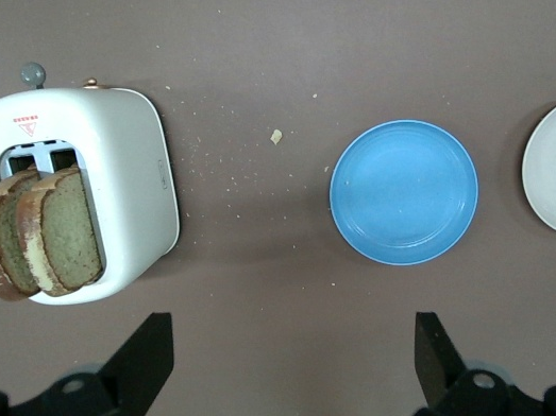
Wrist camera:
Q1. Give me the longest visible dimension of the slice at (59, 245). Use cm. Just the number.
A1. 10.5

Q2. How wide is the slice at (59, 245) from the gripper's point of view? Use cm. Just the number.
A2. 6.8

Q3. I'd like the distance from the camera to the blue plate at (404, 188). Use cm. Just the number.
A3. 56.5

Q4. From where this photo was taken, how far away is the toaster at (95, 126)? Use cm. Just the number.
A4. 40.1

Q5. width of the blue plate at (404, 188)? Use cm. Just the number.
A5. 19.8

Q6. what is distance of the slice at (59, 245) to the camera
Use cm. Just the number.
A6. 36.1

